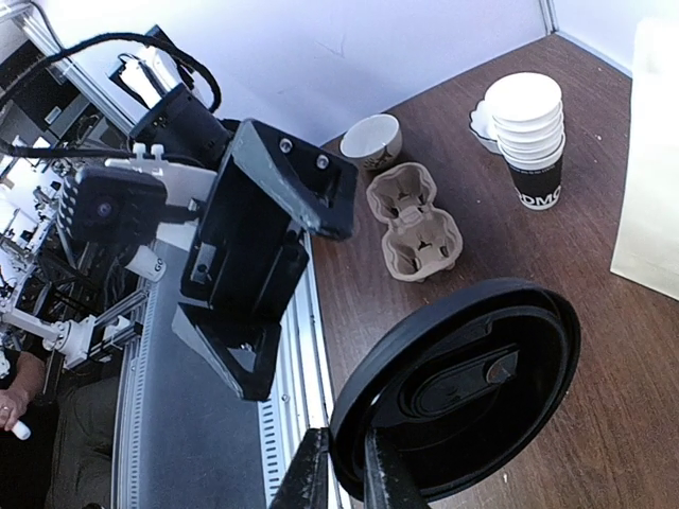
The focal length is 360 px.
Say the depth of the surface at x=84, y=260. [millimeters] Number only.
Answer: 3197
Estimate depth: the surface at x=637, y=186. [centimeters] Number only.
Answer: 24
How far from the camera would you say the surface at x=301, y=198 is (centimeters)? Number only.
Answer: 13
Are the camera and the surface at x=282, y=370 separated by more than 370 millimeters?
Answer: yes
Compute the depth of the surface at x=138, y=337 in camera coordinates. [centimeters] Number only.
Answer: 77
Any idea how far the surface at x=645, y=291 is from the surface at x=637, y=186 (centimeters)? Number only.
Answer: 17
